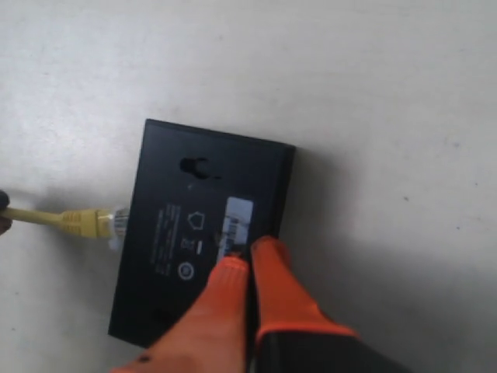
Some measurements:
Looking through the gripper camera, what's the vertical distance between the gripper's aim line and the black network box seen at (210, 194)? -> Up by 2.3 centimeters.
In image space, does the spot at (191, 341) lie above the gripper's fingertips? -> No.
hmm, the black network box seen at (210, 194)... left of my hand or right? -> Left.
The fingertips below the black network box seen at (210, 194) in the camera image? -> Yes.
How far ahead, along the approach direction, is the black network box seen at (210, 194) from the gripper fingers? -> 1.4 centimeters.
